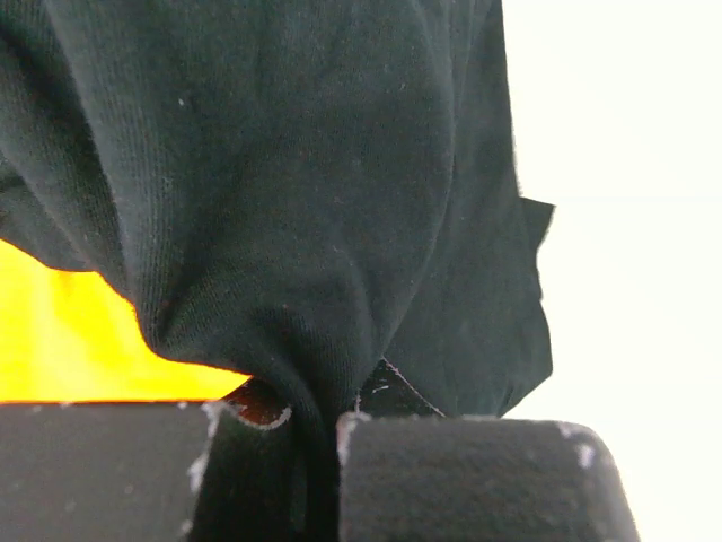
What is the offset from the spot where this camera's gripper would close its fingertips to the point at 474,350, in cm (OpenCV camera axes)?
(7.1, 2.6, 10.0)

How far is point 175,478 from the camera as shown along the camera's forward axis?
3.0 cm

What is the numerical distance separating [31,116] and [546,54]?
26.6cm

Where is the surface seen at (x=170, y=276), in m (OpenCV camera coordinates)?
(-0.040, 0.000, 0.093)

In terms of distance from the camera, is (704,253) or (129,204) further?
(704,253)

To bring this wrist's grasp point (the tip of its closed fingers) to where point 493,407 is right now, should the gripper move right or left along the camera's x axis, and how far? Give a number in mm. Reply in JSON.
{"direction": "right", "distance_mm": 84}

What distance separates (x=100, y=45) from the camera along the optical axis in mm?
81

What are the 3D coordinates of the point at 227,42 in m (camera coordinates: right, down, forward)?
(-0.029, -0.051, 0.097)

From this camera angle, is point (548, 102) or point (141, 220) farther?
point (548, 102)

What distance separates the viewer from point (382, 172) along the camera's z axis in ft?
0.42

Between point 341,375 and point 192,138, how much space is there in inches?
2.33

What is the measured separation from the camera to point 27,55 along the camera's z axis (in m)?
0.08

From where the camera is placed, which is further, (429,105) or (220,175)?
(429,105)

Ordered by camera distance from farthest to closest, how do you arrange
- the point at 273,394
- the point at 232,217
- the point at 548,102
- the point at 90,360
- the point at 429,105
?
the point at 548,102
the point at 90,360
the point at 429,105
the point at 232,217
the point at 273,394

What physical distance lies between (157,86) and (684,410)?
360 mm

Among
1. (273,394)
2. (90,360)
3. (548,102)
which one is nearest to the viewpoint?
(273,394)

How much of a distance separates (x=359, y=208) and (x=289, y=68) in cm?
3.9

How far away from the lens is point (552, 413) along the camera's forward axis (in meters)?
0.30

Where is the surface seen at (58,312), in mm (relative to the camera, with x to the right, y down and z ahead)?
(-152, 19, 220)

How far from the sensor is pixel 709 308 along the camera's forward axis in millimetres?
285

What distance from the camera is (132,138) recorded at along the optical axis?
86 mm

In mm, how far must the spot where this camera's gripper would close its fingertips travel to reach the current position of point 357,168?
54

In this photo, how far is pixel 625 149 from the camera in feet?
0.88

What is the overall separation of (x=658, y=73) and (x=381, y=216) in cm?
24.1

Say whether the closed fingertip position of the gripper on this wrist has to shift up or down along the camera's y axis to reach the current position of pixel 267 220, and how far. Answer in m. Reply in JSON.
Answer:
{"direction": "up", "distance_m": 0.031}

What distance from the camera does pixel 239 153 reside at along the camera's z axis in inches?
4.10

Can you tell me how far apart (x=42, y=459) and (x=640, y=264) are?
1.056ft
